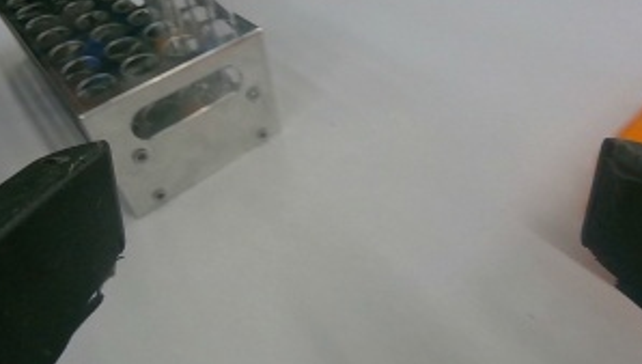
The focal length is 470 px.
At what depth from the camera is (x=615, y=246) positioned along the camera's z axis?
0.257 feet

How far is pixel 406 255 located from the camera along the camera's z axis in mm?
227

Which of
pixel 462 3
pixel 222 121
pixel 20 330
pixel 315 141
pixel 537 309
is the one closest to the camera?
pixel 20 330

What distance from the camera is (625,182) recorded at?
75 millimetres

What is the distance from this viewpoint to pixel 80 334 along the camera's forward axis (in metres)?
0.216

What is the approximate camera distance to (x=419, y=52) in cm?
33.9

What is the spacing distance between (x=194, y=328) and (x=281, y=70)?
0.654ft

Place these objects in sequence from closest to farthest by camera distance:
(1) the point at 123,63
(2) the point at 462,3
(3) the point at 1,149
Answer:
1. (1) the point at 123,63
2. (3) the point at 1,149
3. (2) the point at 462,3

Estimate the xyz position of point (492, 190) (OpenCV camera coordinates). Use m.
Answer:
(0.090, 0.004, 0.248)

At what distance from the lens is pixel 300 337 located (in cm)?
20.5

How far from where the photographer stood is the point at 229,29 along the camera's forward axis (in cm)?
24.3

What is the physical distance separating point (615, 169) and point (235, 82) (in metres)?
0.212

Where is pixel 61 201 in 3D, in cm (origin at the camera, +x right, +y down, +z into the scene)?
(-3.8, 0.3, 6.9)

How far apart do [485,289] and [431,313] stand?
27 mm

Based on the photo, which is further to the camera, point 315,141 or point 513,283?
point 315,141

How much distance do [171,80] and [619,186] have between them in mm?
200

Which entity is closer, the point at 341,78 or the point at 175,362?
the point at 175,362

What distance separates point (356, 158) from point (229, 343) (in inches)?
4.88

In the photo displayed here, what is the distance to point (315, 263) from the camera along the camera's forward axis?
0.753ft

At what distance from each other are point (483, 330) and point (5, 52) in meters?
0.437

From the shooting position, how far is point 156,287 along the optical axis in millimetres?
229

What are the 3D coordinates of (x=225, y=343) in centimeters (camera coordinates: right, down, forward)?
(-4.2, 7.0, 20.7)

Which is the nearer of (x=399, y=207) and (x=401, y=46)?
(x=399, y=207)
